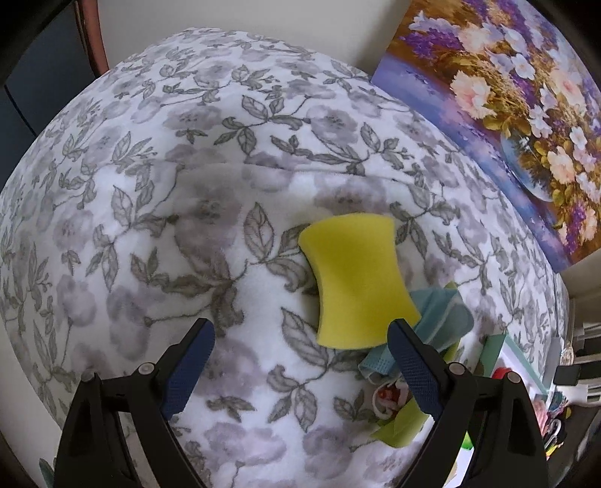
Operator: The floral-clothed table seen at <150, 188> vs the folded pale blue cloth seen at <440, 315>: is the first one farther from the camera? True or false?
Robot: True.
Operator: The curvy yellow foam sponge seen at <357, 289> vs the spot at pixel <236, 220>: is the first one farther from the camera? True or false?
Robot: False.
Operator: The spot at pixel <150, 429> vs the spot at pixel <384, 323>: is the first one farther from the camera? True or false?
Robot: False.
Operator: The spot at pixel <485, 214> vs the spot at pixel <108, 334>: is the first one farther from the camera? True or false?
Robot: True.
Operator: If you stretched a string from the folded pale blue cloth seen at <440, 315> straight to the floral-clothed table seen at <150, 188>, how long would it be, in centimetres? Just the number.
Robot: 27.4
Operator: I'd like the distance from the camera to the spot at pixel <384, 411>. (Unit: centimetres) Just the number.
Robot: 14.9
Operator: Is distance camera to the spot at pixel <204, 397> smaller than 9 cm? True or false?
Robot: False.
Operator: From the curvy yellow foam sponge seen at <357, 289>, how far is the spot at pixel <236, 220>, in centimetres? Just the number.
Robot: 11.4
